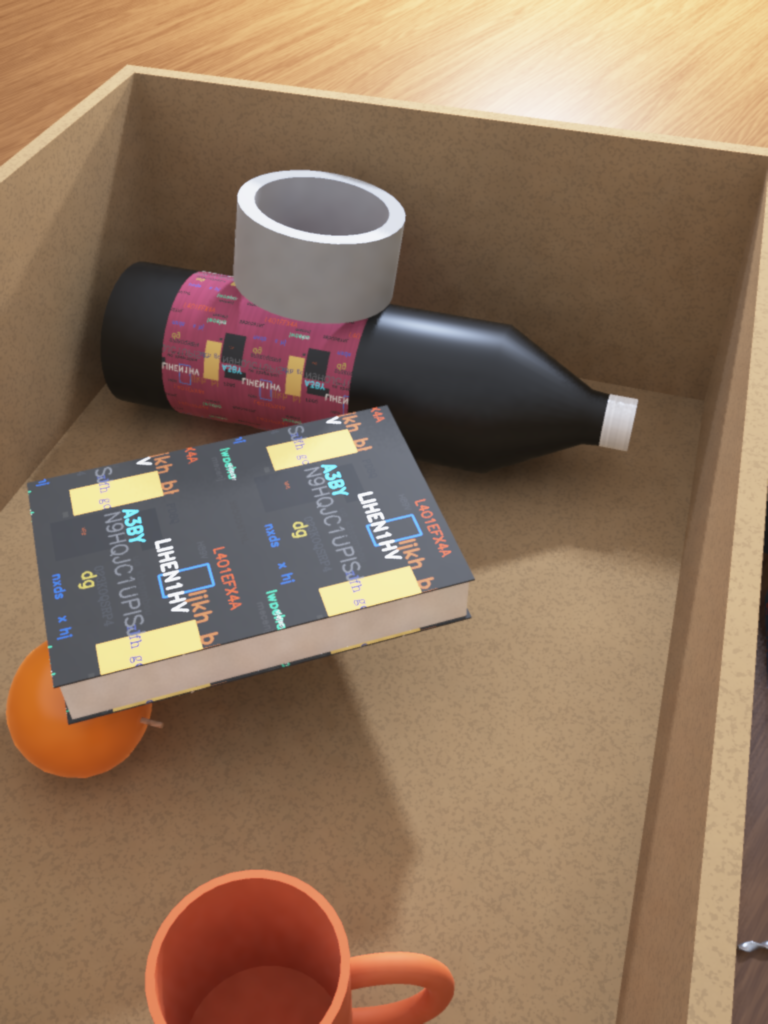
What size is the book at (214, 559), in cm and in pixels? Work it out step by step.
Actual size ~ 17.5 cm
Opposite edges: (43, 605), (435, 501)
Apparent size = sqrt((435 - 43)**2 + (605 - 501)**2) = 406 px
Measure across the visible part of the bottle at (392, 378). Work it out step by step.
Actual size ~ 31.2 cm
Opposite edges: (103, 320), (631, 426)
Apparent size = sqrt((631 - 103)**2 + (426 - 320)**2) = 539 px
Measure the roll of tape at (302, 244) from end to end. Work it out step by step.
Actual size ~ 9.0 cm
Opposite edges: (235, 234), (397, 260)
Apparent size = sqrt((397 - 235)**2 + (260 - 234)**2) = 164 px
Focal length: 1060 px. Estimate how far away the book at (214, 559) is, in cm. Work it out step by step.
Depth = focal length * actual size / apparent size = 1060 * 17.5 / 406 = 45.7 cm
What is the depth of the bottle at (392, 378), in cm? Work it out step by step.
Depth = focal length * actual size / apparent size = 1060 * 31.2 / 539 = 61.4 cm
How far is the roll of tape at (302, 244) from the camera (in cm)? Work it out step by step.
Depth = focal length * actual size / apparent size = 1060 * 9.0 / 164 = 58.2 cm
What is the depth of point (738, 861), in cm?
27.8
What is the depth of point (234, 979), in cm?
41.6
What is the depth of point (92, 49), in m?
1.13
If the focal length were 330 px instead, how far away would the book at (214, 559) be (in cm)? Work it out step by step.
Depth = focal length * actual size / apparent size = 330 * 17.5 / 406 = 14.2 cm
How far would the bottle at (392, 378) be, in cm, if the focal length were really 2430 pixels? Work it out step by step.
Depth = focal length * actual size / apparent size = 2430 * 31.2 / 539 = 140.7 cm
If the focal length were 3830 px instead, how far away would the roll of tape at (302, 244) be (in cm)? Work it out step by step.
Depth = focal length * actual size / apparent size = 3830 * 9.0 / 164 = 210.2 cm
